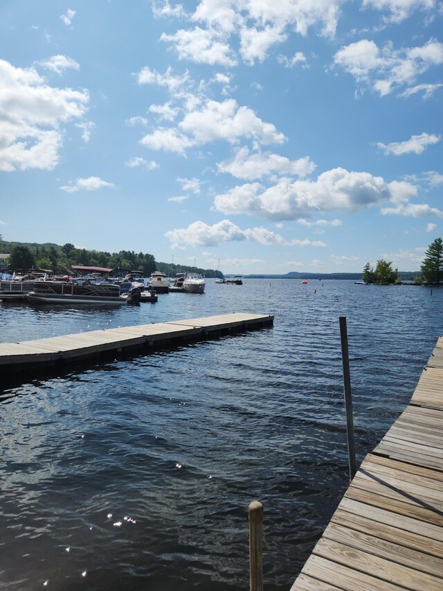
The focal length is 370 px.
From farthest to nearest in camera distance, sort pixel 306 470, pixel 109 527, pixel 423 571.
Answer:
pixel 306 470 → pixel 109 527 → pixel 423 571

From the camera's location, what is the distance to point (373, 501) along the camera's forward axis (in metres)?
4.51

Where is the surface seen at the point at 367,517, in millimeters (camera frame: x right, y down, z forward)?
(1665, 2527, 4176)

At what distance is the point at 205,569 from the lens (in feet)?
15.1

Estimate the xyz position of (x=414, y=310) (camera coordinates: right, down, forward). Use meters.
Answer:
(25.67, 1.94, 48.91)

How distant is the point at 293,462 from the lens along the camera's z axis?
729 centimetres

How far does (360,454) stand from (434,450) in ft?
6.30

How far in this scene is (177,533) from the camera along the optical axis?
525 centimetres

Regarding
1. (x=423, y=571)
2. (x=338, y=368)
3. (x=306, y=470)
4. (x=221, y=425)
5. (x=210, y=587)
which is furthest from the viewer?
(x=338, y=368)

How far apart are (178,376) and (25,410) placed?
17.5 feet

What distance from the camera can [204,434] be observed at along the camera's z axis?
338 inches

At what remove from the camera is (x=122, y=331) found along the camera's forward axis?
19.1 meters

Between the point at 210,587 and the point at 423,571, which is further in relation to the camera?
the point at 210,587

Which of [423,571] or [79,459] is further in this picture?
[79,459]

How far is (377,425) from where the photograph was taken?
30.6 ft

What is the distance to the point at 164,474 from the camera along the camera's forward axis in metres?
6.76

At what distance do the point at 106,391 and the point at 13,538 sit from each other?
267 inches

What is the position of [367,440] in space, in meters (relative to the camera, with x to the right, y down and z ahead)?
(3.36, 3.32, 8.43)

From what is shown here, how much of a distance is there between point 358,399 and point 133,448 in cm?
721

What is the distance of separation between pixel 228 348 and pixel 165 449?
11.7 meters

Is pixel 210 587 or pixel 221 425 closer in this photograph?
pixel 210 587

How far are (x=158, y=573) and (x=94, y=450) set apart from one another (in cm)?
358

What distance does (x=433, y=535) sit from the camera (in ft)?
12.7
